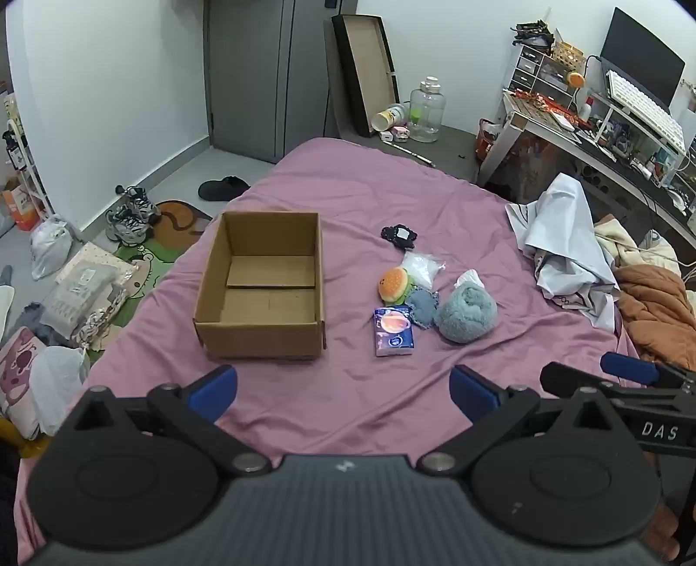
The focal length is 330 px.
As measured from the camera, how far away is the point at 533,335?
0.49 metres

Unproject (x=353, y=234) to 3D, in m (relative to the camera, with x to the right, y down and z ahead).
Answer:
(0.017, -0.105, 0.596)

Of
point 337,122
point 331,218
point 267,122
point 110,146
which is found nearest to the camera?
point 331,218

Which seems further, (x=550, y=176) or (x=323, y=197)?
(x=550, y=176)

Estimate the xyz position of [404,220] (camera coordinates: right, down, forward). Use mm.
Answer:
(123, -143, 645)

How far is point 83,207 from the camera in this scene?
1021 mm

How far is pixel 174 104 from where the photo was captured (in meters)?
1.24

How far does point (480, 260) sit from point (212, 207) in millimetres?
1139

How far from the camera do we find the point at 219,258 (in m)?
0.45

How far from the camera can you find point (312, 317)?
47.7 centimetres

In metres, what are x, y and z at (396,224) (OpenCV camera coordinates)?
(0.103, -0.133, 0.635)

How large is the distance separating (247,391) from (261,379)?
26 millimetres

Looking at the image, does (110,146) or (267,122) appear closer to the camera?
(110,146)

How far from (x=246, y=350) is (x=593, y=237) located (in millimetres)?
786

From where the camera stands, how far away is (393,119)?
3.131 feet

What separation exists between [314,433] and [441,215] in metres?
0.51

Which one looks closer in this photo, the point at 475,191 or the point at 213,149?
the point at 475,191

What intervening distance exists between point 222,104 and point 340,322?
5.056ft

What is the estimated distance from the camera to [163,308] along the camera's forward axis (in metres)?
0.45

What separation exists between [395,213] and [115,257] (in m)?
1.07

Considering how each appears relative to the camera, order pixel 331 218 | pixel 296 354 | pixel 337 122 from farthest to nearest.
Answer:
pixel 337 122 > pixel 331 218 > pixel 296 354

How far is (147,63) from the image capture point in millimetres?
951

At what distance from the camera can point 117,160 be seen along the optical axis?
1.09 m
